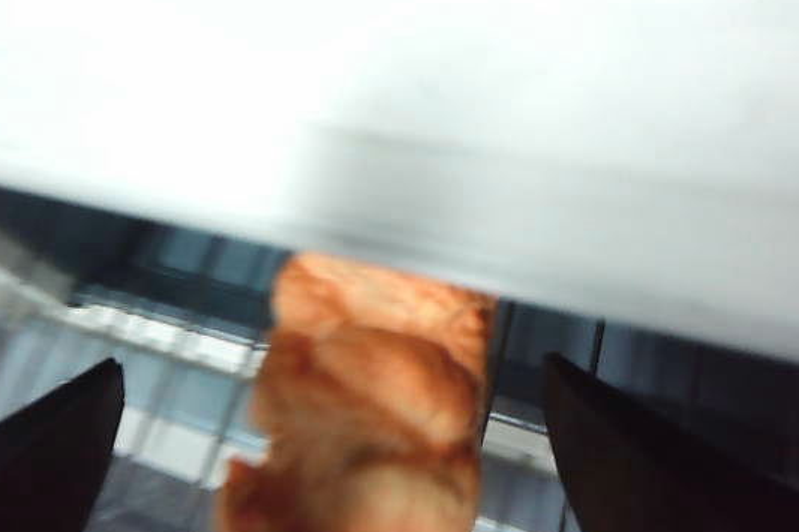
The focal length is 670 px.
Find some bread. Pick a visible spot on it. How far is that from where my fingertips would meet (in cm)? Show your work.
Where the fingertips would meet: at (336, 378), depth ~ 12.3 cm
Bread: at (366, 445), depth ~ 9.1 cm
Ahead = object depth - fingertip depth = 9.1 - 12.3 = -3.2 cm
Right of the fingertips ~ 0.4 cm
Down from the fingertips ~ 0.1 cm
Distance = sqrt(ahead**2 + right**2 + down**2) = sqrt((-3.2)**2 + 0.4**2 + 0.1**2) = 3.2 cm
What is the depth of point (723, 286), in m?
0.063
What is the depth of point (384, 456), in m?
0.090
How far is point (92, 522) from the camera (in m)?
0.270
